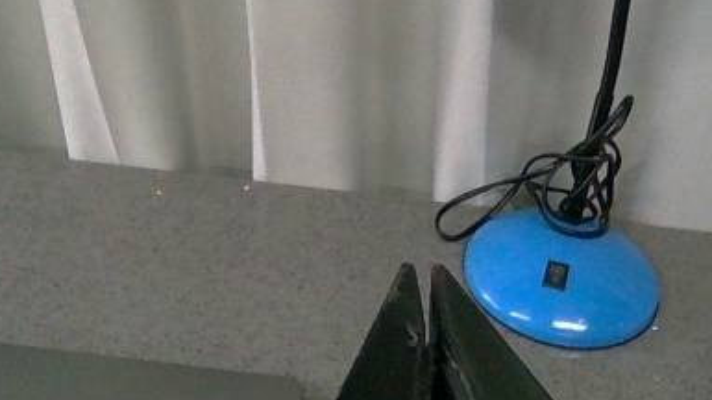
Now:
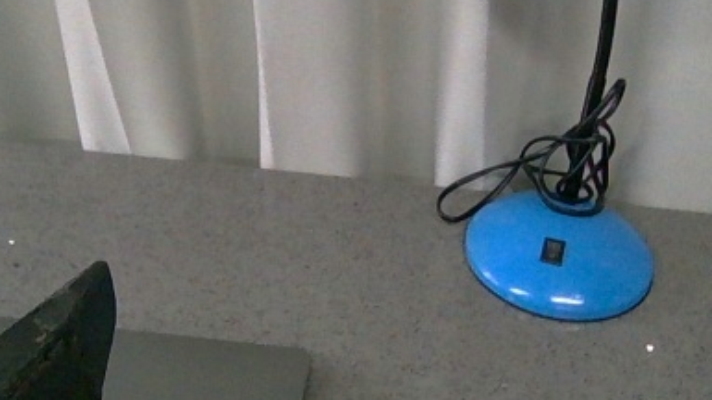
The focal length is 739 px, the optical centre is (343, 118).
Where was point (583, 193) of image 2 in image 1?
[587, 213]
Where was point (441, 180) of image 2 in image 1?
[439, 196]
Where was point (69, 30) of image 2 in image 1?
[55, 36]
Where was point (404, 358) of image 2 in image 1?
hidden
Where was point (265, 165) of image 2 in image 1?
[257, 178]
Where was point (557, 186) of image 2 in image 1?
[560, 204]
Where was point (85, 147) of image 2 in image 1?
[72, 156]
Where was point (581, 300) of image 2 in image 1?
[585, 326]
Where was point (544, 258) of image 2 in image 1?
[547, 281]
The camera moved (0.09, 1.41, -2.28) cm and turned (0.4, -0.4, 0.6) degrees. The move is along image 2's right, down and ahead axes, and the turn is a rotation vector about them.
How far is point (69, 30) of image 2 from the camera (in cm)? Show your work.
Same point in image 1: (55, 36)
Lens distortion: small
With the camera's turn undone = (55, 36) rotated by (-0.4, 0.4, -0.6) degrees = (60, 44)
Parallax in y = 44 - 30 = 14 px
Pixels from centre = 44 - 118 = -74 px
Depth = (focal length * move down - pixels from centre * move ahead) / parallax = (739 * 1.41 - (-74) * (-2.28)) / 14 = (1041.99 - 168.72) / 14 = 873.27 / 14 = 62.4 cm
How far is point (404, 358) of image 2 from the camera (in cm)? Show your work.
Same point in image 1: hidden, so can't triangulate
Depth by eye ~ 47.8 cm
